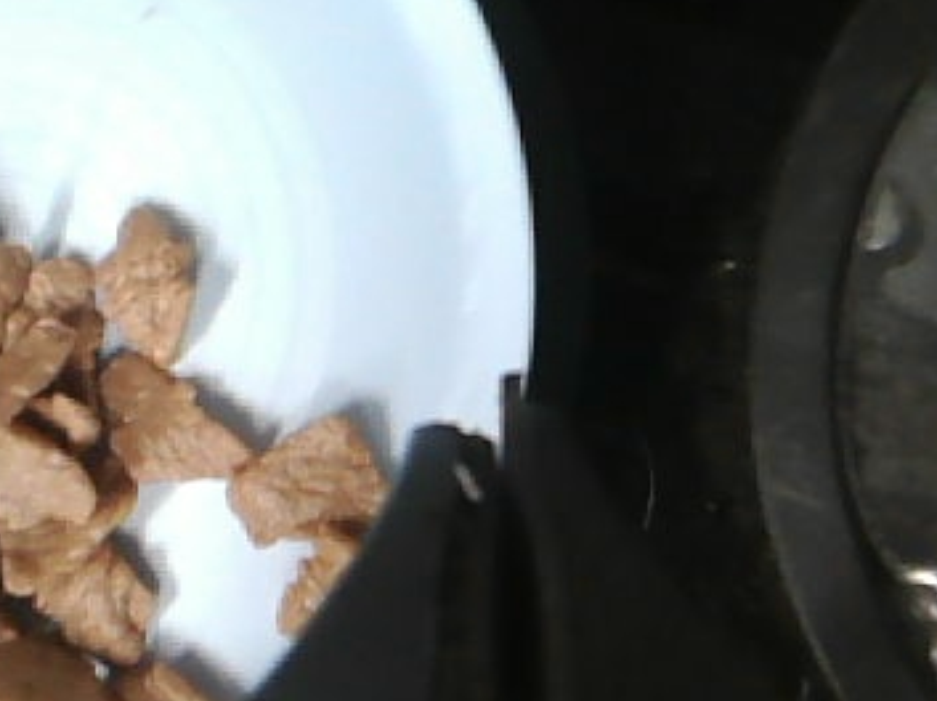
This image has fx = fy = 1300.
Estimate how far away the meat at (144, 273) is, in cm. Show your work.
Real span ≈ 2.3 cm
Opposite edges: (144, 208), (144, 354)
Span in pixels = 354 - 208 = 146 px
Distance from the camera = focal length · real span / span in pixels = 1300 · 2.3 / 146 = 20.5 cm
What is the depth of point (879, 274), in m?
0.178
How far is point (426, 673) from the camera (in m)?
0.075
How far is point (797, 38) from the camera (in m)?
0.190
